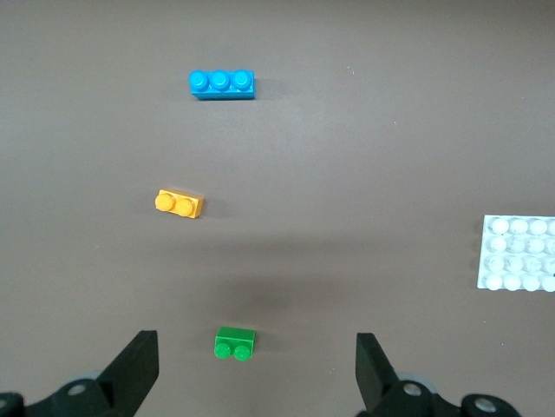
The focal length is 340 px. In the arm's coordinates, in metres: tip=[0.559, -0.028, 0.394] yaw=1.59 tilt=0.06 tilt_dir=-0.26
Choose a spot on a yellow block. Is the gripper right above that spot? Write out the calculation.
Yellow block: pixel (179, 204)
Spot straight below the gripper: (278, 214)
Gap right in the picture ≈ -0.148 m
Gap up in the picture ≈ 0.024 m
Picture right, in the arm's axes = (cos(yaw), sin(yaw)) = (cos(1.59), sin(1.59)) = (-0.019, 1.000)
Picture up, in the arm's axes = (-sin(yaw), cos(yaw)) = (-1.000, -0.019)
Move = gap right × picture right + gap up × picture up = -0.148 × (-0.019, 1.000) + 0.024 × (-1.000, -0.019) = (-0.021, -0.148) m
New position = tip + move = (0.559, -0.028) + (-0.021, -0.148) = (0.538, -0.176) m
Length of the move = √((-0.021)² + (-0.148)²) = 0.149 m
Lined up (within 0.02 m)? 0.149 ≥ 0.02, so no
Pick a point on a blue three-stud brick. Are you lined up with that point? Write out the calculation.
Blue three-stud brick: pixel (223, 84)
Spot straight below the gripper: (278, 214)
Gap right in the picture ≈ -0.075 m
Gap up in the picture ≈ 0.198 m
Picture right, in the arm's axes = (cos(yaw), sin(yaw)) = (cos(1.59), sin(1.59)) = (-0.019, 1.000)
Picture up, in the arm's axes = (-sin(yaw), cos(yaw)) = (-1.000, -0.019)
Move = gap right × picture right + gap up × picture up = -0.075 × (-0.019, 1.000) + 0.198 × (-1.000, -0.019) = (-0.197, -0.079) m
New position = tip + move = (0.559, -0.028) + (-0.197, -0.079) = (0.362, -0.107) m
Length of the move = √((-0.197)² + (-0.079)²) = 0.212 m
Lined up (within 0.02 m)? 0.212 ≥ 0.02, so no
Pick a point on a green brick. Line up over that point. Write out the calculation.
Green brick: pixel (235, 343)
Spot straight below the gripper: (278, 214)
Gap right in the picture ≈ -0.072 m
Gap up in the picture ≈ -0.205 m
Picture right, in the arm's axes = (cos(yaw), sin(yaw)) = (cos(1.59), sin(1.59)) = (-0.019, 1.000)
Picture up, in the arm's axes = (-sin(yaw), cos(yaw)) = (-1.000, -0.019)
Move = gap right × picture right + gap up × picture up = -0.072 × (-0.019, 1.000) + (-0.205) × (-1.000, -0.019) = (0.206, -0.068) m
New position = tip + move = (0.559, -0.028) + (0.206, -0.068) = (0.765, -0.096) m
Length of the move = √(0.206² + (-0.068)²) = 0.217 m
Already lined up (within 0.02 m)? 0.217 ≥ 0.02, so no
